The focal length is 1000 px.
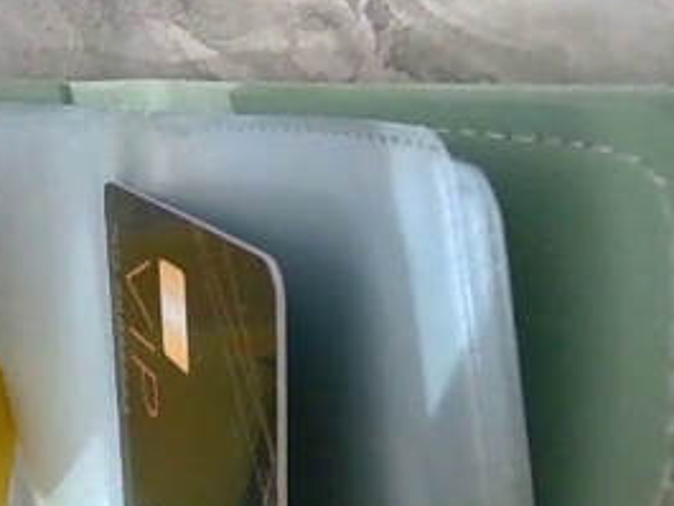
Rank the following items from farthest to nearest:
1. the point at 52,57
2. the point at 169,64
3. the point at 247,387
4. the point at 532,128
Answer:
1. the point at 52,57
2. the point at 169,64
3. the point at 247,387
4. the point at 532,128

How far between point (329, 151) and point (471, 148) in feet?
0.052

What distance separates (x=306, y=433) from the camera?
0.322 ft

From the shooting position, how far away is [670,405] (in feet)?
0.215

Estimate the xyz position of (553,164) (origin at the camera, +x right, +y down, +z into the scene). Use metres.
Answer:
(0.015, -0.006, 0.072)

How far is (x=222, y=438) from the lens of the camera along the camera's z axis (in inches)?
4.04

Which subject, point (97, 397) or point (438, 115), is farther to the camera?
point (97, 397)

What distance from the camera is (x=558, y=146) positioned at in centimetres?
7.1

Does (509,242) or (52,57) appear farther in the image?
(52,57)

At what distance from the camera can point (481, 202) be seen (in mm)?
74

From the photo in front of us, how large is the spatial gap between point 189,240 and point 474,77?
0.037 meters

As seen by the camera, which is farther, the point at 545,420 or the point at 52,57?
the point at 52,57

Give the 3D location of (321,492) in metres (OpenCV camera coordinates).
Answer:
(-0.002, 0.024, 0.097)

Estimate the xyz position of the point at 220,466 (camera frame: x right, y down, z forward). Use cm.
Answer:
(-1.2, 2.3, 10.4)

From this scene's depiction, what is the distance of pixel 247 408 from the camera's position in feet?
0.316

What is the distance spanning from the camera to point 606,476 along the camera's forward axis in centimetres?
7.0

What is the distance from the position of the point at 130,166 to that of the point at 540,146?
6.7 centimetres

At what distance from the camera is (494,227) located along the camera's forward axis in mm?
73

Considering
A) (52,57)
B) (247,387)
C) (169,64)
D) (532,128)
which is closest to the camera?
(532,128)

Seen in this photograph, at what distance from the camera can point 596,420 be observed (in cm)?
7.1
